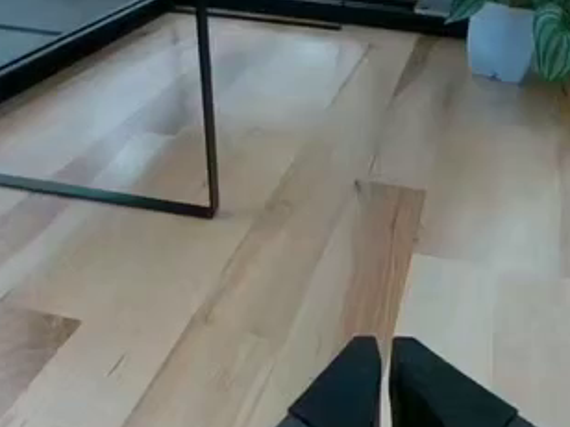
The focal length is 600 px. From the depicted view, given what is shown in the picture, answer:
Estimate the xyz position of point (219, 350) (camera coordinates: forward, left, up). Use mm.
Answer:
(265, 29, -61)

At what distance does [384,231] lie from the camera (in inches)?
13.42

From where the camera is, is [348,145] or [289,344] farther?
[348,145]

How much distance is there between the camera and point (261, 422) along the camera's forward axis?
0.763 ft

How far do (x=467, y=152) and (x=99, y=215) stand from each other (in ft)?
0.83

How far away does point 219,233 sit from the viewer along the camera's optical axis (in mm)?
340

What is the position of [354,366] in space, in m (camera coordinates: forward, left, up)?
(0.090, -0.011, -0.023)

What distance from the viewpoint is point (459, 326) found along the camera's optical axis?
0.902 feet

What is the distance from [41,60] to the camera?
0.55 metres

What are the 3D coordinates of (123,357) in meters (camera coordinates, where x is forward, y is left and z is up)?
(0.263, 0.070, -0.063)

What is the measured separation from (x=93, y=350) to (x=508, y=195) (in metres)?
0.26

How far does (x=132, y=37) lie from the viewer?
0.64 metres

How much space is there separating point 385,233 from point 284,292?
0.252 feet

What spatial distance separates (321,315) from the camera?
0.931 feet

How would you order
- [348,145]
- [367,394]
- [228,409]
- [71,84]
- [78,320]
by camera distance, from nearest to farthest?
[367,394] → [228,409] → [78,320] → [348,145] → [71,84]

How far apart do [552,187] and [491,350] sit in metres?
0.17

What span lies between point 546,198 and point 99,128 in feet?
1.05

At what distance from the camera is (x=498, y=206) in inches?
14.47

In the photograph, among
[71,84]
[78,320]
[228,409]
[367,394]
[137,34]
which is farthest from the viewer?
[137,34]

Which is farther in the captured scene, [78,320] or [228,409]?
[78,320]

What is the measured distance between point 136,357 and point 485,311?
0.17 meters

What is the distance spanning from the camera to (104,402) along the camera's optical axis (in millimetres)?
242

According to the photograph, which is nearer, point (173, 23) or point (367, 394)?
point (367, 394)
